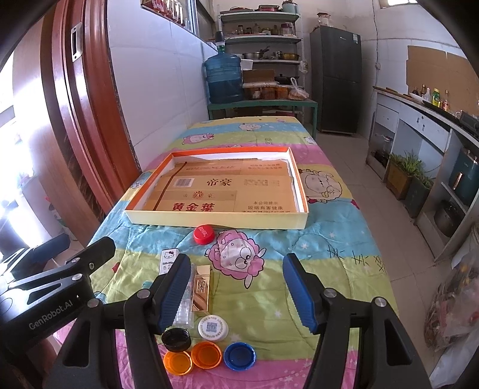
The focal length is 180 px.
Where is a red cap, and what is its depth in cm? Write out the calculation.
Location: (204, 234)
Endpoints: (193, 238), (214, 231)
Apparent span = sqrt((214 - 193)^2 + (238 - 231)^2) = 22 px
Actual span ≈ 3.2 cm
Depth = focal length * actual span / apparent span = 180 * 3.2 / 22 = 26.2 cm
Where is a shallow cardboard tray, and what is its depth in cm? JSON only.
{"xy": [215, 220], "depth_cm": 26.4}
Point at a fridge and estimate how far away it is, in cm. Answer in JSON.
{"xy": [335, 77], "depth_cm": 156.5}
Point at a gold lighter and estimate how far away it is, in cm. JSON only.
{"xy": [201, 289], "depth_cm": 18.6}
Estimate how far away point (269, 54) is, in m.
1.69
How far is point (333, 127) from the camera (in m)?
2.00
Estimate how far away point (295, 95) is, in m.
1.12
